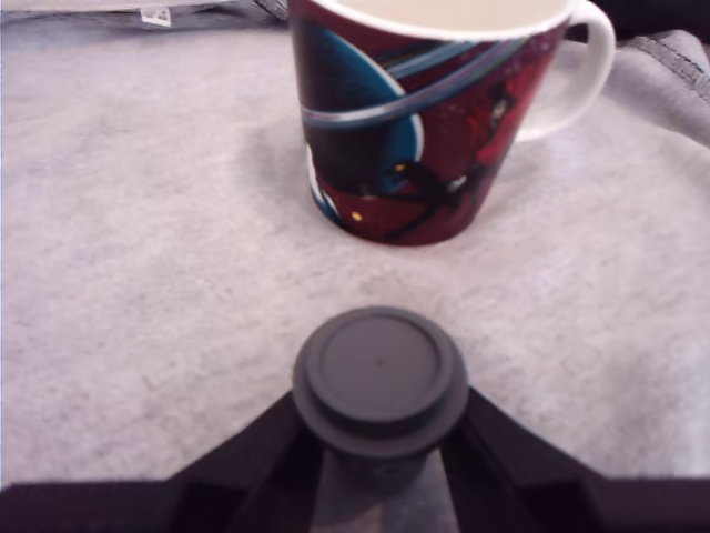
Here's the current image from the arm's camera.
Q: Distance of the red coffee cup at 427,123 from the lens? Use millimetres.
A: 132mm
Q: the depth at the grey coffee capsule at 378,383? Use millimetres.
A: 87mm
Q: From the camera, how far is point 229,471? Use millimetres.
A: 83mm
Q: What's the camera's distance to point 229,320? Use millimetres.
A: 147mm
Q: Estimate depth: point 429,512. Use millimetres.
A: 118mm
